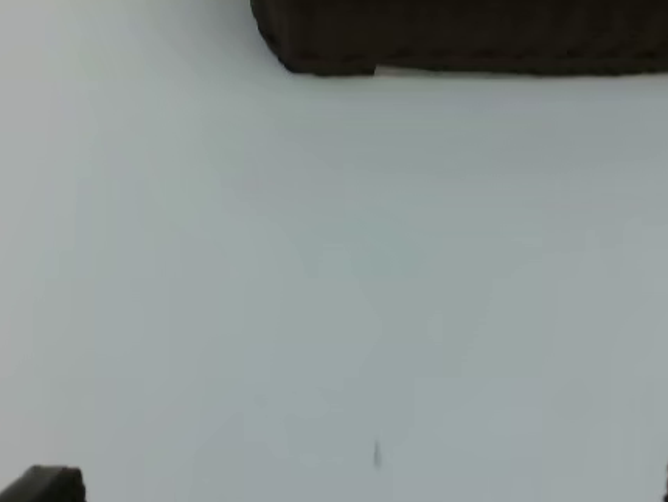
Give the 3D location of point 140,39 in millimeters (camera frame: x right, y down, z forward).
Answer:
(-95, -104, 468)

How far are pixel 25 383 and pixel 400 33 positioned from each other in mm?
222

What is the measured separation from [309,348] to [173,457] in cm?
7.2

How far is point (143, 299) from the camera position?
40.4 cm

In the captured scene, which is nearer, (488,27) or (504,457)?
(504,457)

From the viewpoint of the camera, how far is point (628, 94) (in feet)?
1.562

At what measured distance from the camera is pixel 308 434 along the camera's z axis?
38.1cm

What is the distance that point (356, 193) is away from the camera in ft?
1.439

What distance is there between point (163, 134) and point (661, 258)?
0.238 m

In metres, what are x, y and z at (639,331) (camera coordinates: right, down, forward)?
(0.134, 0.036, 0.414)

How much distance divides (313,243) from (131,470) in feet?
0.412

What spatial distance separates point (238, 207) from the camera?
42.9cm

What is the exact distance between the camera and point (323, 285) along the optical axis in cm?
41.5

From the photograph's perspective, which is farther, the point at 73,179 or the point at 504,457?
the point at 73,179

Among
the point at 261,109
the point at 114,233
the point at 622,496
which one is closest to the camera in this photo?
the point at 622,496

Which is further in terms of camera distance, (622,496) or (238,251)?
(238,251)

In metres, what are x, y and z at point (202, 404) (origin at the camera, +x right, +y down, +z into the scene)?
(-0.053, 0.063, 0.384)

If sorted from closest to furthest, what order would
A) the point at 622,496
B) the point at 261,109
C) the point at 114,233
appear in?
the point at 622,496 < the point at 114,233 < the point at 261,109

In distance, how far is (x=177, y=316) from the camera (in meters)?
0.402

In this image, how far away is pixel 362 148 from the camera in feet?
1.477

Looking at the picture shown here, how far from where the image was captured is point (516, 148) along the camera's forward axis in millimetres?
456

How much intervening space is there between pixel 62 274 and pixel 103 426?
7.1 centimetres

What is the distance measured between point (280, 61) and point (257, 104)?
0.026 m
